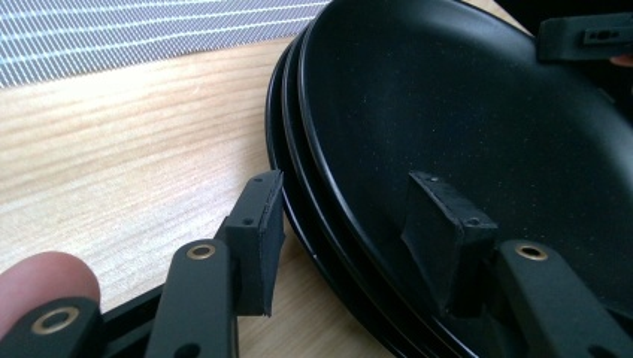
Q1. the depth at point (569, 257)? Use a full sentence.
A1. The range from the camera to point (569, 257) is 0.157 meters.

Q2. Camera-to-point (333, 343) range? Use a full sentence.
A2. Point (333, 343) sits 0.118 meters from the camera.

Q3. What's the depth of point (182, 269) in this frame? Use a full sentence.
A3. In this image, the depth of point (182, 269) is roughly 0.062 meters.

Q4. Point (102, 100) is how far from point (108, 263)? Use a full sentence.
A4. Taking depth into account, point (108, 263) and point (102, 100) are 0.069 meters apart.

Q5. Tell me if point (66, 85) is beyond 0.24 meters from the camera. (yes/no)
A5. no

